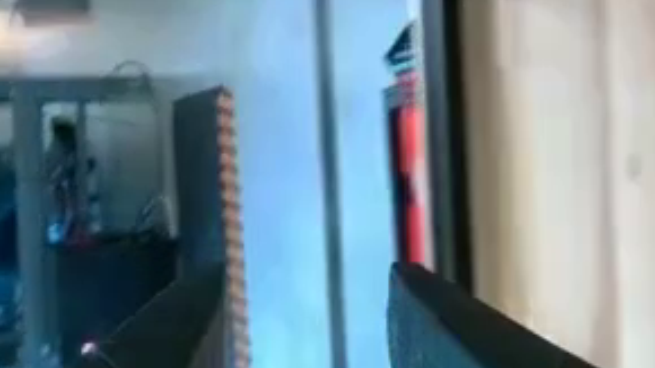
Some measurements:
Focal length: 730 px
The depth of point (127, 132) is 3.31 m.
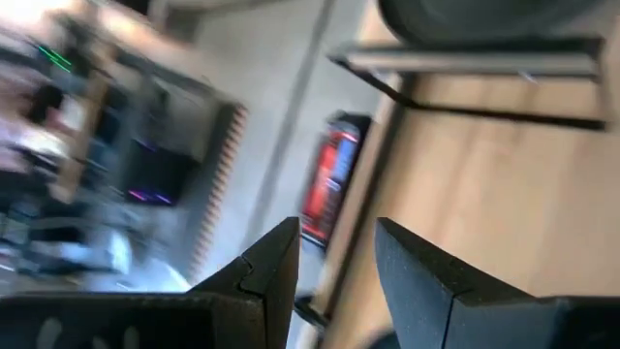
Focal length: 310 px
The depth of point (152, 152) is 2.58 m.
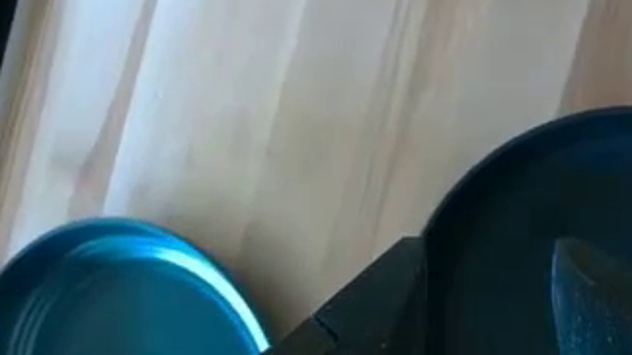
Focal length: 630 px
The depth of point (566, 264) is 0.09 m.
